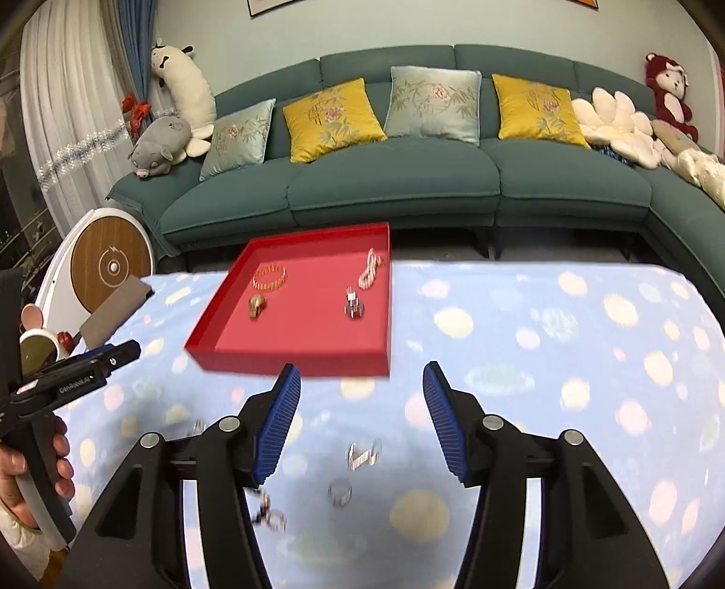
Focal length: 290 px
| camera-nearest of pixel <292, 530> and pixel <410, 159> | pixel <292, 530> |
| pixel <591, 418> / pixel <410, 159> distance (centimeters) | 90.5 |
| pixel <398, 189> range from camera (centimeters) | 84.1 |
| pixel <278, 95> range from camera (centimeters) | 126.0 |
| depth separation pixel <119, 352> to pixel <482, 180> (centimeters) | 61.6 |
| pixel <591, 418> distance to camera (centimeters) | 19.4 |
